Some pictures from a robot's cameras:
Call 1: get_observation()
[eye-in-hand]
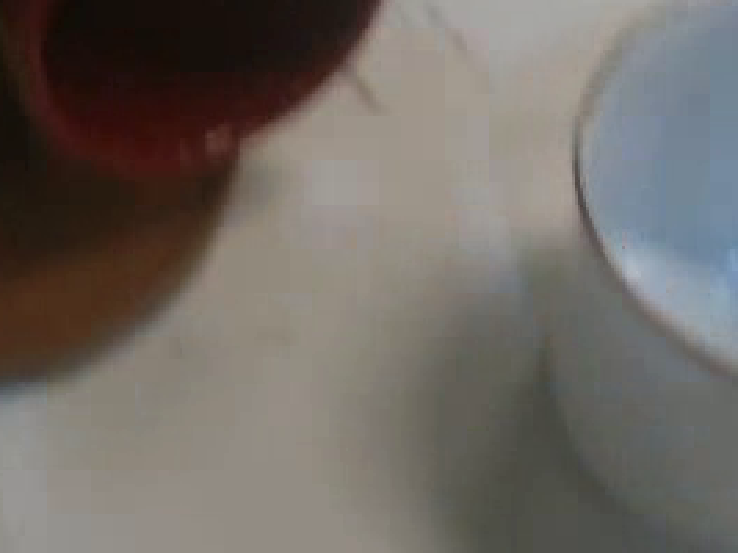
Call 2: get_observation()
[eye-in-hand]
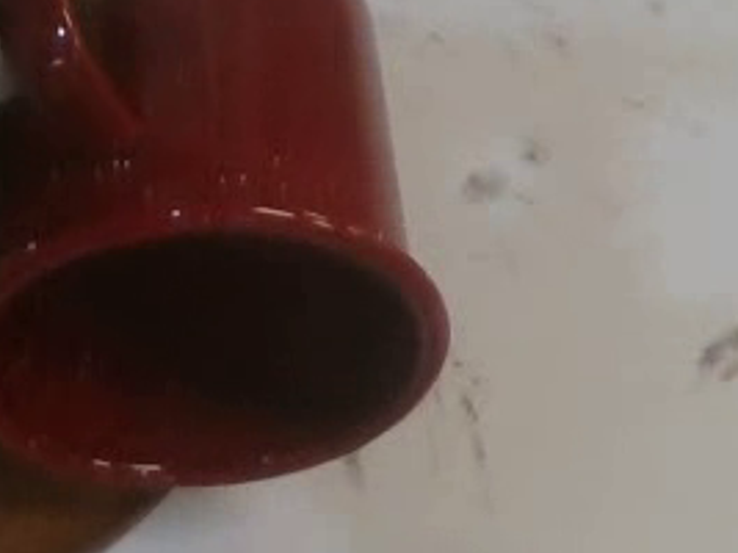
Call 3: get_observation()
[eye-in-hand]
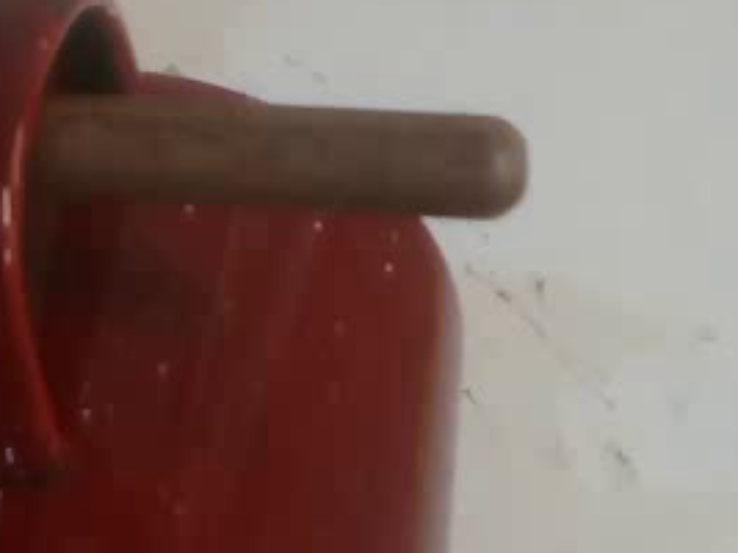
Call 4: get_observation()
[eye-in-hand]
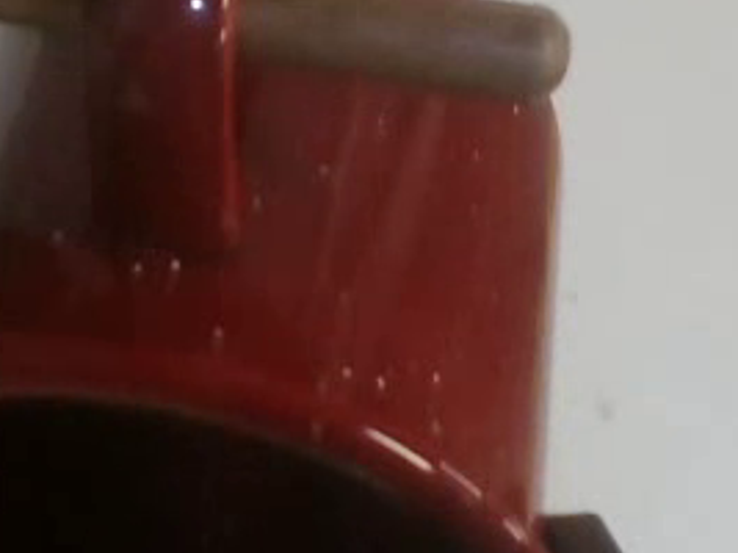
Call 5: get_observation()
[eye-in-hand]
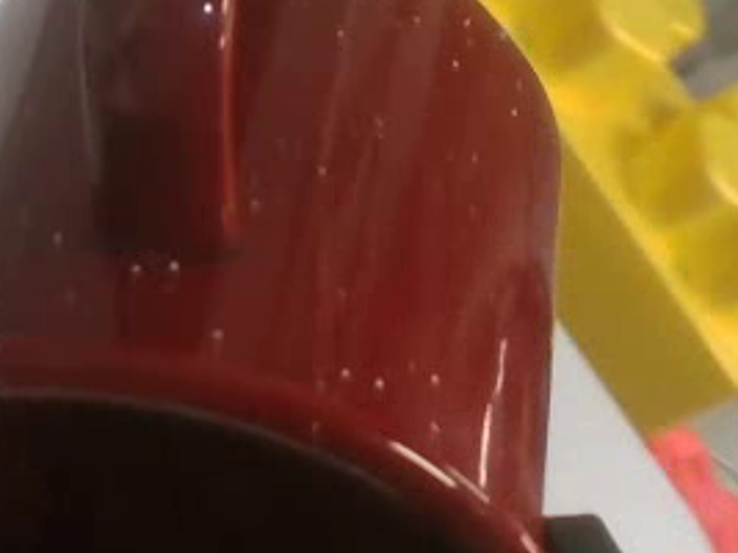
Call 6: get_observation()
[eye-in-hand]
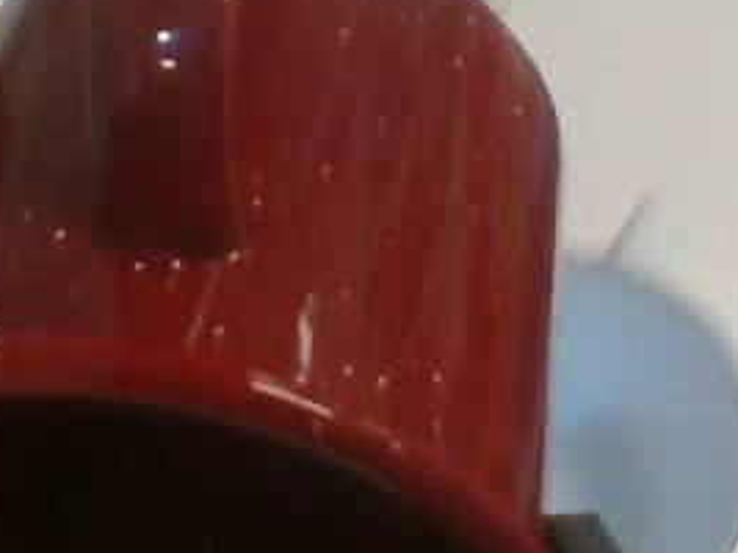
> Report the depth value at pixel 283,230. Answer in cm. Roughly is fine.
15
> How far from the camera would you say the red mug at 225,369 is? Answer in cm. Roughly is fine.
14
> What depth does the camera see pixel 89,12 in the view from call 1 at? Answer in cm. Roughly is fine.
43
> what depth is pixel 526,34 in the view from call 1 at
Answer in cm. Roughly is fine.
50
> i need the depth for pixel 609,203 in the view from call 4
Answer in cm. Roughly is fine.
45
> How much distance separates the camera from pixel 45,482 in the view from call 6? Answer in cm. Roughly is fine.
22
